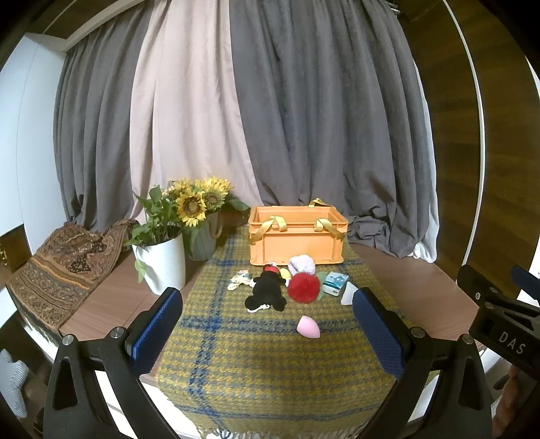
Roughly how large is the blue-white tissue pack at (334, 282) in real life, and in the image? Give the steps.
Real size ~ 5.5 cm
Edge pixels: (324, 279), (345, 287)
Size in the image = sqrt((345 - 324)**2 + (287 - 279)**2) = 22 px
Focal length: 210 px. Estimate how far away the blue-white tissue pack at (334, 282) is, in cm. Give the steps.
Distance from the camera = focal length * real size / size in the image = 210 * 5.5 / 22 = 52.5 cm
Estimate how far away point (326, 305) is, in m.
0.445
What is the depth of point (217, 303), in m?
0.455
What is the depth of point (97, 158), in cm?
62.5
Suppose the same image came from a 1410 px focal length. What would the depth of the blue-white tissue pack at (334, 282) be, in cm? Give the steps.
Distance from the camera = focal length * real size / size in the image = 1410 * 5.5 / 22 = 352.5 cm
